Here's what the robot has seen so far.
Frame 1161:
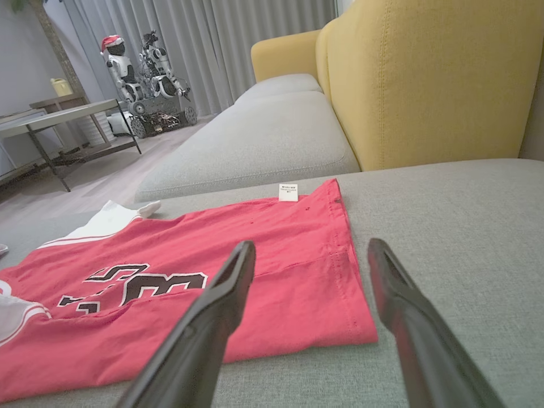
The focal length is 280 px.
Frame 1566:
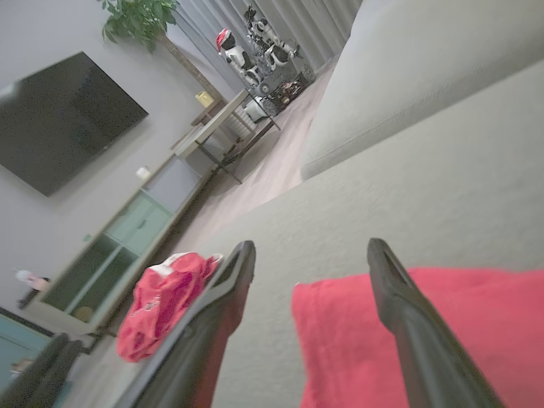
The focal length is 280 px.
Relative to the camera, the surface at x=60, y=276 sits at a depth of 6.0 feet.
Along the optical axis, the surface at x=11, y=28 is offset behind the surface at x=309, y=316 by 7.4 feet.
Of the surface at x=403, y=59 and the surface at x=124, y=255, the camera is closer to the surface at x=403, y=59.
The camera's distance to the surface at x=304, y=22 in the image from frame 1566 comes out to 10.8 feet.
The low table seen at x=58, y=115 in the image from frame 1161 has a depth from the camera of 6.4 feet.
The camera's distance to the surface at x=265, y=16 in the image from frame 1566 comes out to 11.0 feet.
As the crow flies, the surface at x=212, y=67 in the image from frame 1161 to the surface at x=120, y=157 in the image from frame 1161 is 5.5 feet.
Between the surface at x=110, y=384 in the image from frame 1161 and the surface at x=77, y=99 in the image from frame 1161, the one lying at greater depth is the surface at x=77, y=99 in the image from frame 1161.
